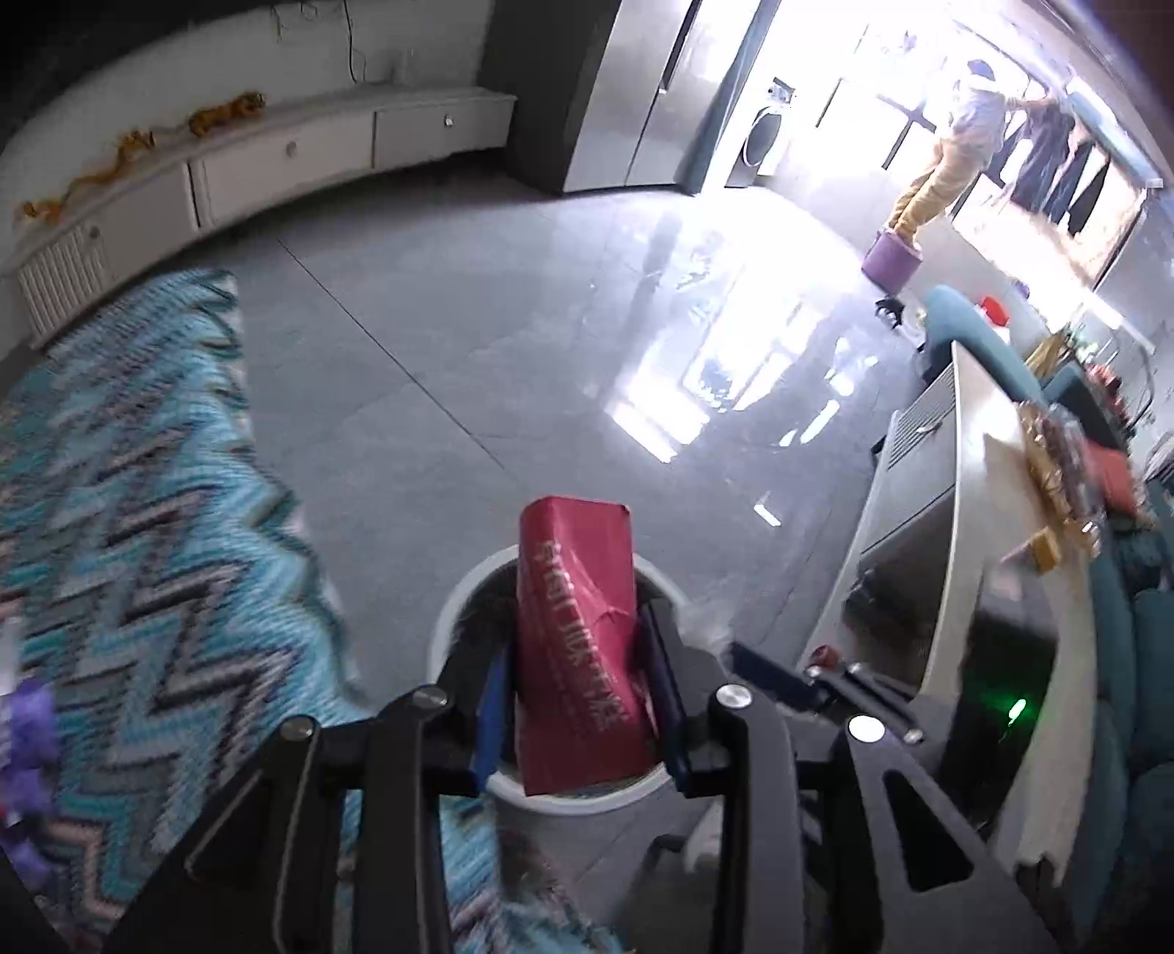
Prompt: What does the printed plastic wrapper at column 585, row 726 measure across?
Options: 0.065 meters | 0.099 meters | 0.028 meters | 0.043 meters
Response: 0.028 meters

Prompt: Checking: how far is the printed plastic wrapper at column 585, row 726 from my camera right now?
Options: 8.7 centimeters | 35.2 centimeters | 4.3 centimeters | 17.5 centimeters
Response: 8.7 centimeters

